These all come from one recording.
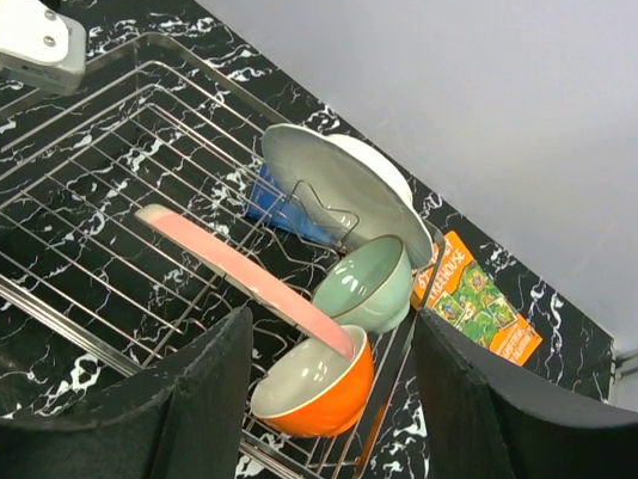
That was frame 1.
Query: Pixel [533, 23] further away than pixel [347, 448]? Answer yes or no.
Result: Yes.
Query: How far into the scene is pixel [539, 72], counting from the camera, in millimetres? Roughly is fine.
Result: 571 mm.
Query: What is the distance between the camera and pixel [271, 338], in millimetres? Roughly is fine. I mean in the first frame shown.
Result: 499 mm.
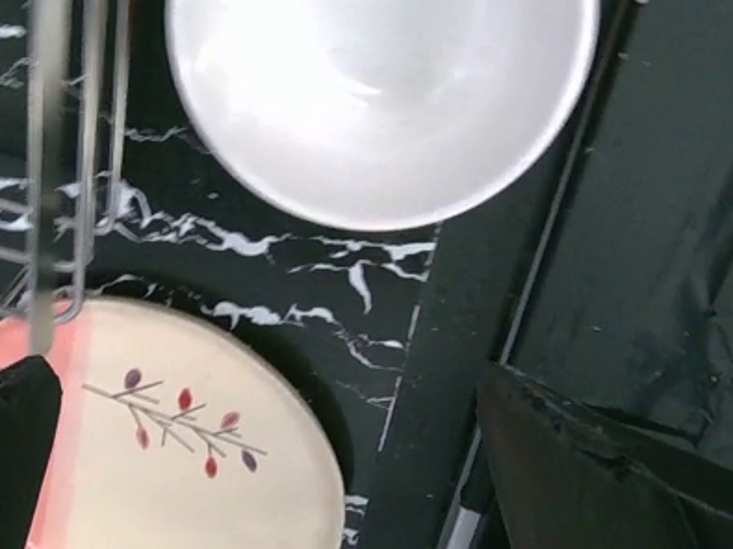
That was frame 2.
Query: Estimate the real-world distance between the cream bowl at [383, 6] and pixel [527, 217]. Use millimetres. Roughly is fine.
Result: 99 mm.
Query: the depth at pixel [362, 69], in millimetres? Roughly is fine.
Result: 236 mm.
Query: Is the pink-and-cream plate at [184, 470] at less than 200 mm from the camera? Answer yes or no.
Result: No.
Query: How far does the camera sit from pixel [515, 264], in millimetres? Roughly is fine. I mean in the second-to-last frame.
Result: 738 mm.
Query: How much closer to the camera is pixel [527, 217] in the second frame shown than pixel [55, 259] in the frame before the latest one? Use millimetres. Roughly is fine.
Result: 171 mm.
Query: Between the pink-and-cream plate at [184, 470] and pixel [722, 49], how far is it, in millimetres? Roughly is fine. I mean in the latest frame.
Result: 283 mm.
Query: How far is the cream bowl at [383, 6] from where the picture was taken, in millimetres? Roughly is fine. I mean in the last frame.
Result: 231 mm.
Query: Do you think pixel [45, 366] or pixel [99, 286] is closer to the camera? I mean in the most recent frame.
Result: Pixel [45, 366].
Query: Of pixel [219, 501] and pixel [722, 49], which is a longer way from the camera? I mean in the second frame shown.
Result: Pixel [219, 501].
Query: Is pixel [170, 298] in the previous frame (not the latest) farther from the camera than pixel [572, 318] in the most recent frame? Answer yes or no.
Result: Yes.
